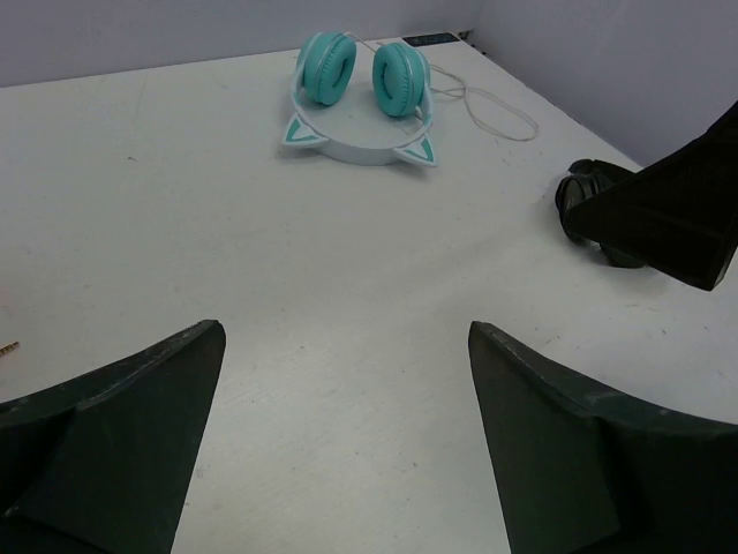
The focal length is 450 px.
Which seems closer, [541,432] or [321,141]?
[541,432]

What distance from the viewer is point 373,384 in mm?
350

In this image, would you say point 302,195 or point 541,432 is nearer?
point 541,432

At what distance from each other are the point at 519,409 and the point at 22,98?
0.61m

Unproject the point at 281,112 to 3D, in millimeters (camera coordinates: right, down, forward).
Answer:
(-97, -208, 557)

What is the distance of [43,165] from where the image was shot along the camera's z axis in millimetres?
436

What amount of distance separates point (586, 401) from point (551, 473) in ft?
0.06

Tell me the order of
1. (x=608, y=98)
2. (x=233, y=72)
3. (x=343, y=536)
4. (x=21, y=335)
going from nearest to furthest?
(x=343, y=536), (x=21, y=335), (x=233, y=72), (x=608, y=98)

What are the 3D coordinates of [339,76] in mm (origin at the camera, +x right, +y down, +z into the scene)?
(-26, -256, 564)

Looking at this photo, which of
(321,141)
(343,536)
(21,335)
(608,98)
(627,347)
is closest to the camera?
(343,536)

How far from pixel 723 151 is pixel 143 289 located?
0.38 meters

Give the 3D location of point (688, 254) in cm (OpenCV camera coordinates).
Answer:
(15.0, -1.2, 20.5)

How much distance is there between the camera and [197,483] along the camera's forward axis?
0.940 ft

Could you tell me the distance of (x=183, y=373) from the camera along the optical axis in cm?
11.8

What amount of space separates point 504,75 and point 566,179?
0.31 m

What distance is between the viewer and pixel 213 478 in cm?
29.0

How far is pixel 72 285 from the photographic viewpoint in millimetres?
360

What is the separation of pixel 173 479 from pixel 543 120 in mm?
684

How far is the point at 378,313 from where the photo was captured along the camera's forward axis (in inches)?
15.45

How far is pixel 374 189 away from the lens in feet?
1.62

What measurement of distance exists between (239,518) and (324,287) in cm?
19.2

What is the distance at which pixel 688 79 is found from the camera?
0.59 metres

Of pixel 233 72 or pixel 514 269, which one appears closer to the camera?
pixel 514 269
